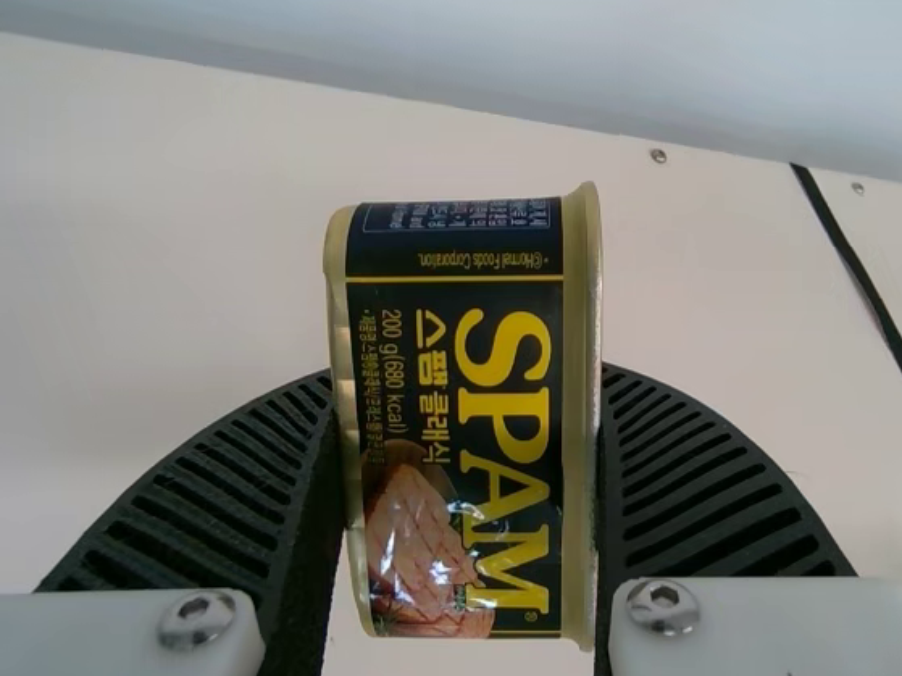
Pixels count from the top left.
> I'm curious how wide the can at column 463, row 302 is.
[1] 1.3 cm
[2] 2.5 cm
[3] 4.6 cm
[3]
